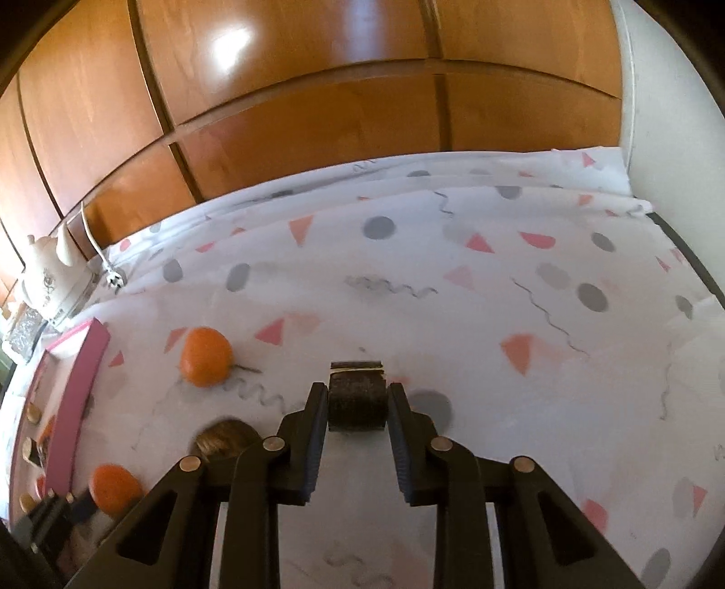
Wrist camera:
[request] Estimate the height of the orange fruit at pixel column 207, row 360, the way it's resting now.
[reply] Its top is 2.9 cm up.
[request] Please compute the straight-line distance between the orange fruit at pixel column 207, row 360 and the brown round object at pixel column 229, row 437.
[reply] They're about 5.5 cm apart.
